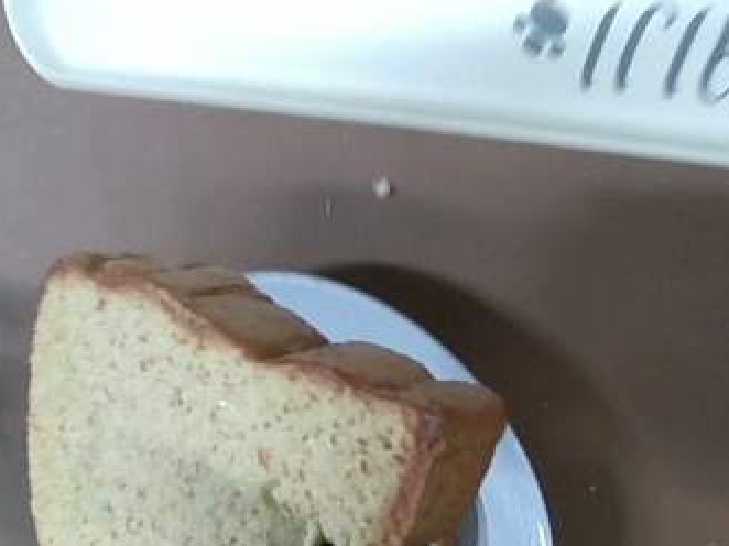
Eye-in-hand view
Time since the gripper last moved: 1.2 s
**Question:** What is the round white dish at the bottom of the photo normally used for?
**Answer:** It is normally used for holding or serving food.

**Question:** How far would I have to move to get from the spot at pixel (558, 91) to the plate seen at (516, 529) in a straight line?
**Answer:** about 16.9 centimetres

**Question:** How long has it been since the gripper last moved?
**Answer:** It has been 1.2 s since the gripper last moved.

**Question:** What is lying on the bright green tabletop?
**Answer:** The tabletop is brown, not green; a few crumbs lie on it.

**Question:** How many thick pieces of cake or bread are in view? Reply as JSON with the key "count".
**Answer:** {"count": 1}

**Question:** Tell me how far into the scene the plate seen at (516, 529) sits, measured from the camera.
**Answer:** about 33.1 centimetres

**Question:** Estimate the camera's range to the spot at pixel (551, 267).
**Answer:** about 32.2 centimetres

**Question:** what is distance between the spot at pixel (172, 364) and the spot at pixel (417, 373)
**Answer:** about 5.1 centimetres

